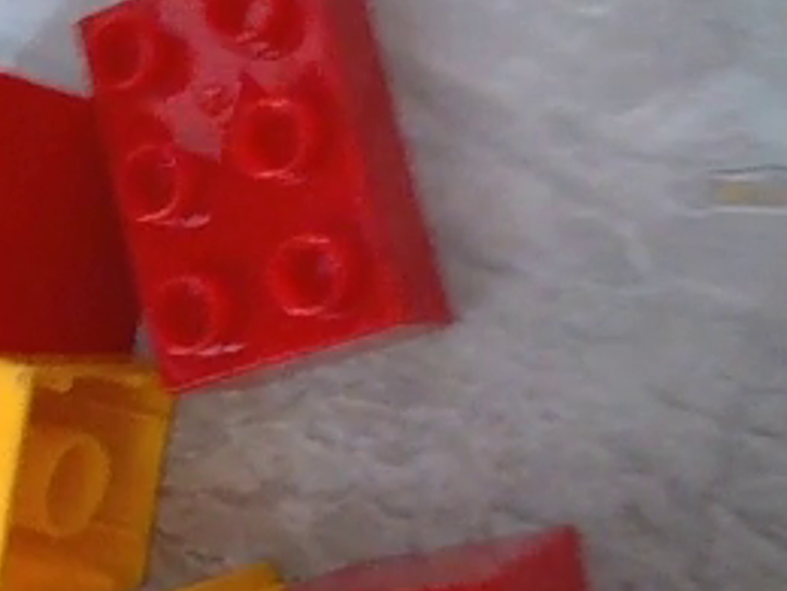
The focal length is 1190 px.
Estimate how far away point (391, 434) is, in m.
0.153
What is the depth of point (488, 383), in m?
0.150
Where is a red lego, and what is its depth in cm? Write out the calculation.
Location: (279, 243)
Edge pixels: (119, 196), (393, 121)
Span in pixels = √((393 − 119)² + (196 − 121)²) = 284 px
Physical span ≈ 3.4 cm
Depth = focal length × physical span / span in pixels = 1190 × 3.4 / 284 = 14.2 cm
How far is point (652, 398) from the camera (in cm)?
14.4
